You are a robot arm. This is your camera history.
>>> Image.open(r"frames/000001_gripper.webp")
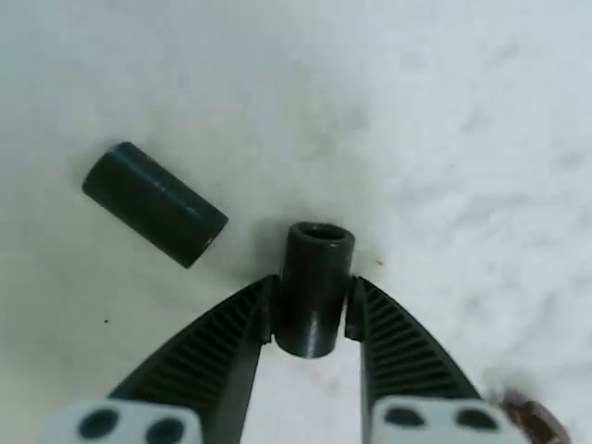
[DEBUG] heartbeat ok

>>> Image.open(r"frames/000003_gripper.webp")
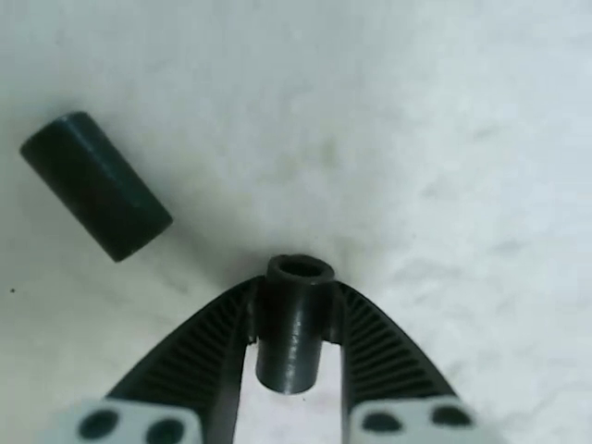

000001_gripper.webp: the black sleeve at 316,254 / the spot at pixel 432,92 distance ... 5.3cm
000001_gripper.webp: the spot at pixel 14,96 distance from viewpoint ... 11.4cm
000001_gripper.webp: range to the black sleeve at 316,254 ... 11.7cm
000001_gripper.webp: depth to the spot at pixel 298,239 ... 11.7cm
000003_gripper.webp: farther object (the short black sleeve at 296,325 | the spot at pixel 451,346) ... the spot at pixel 451,346
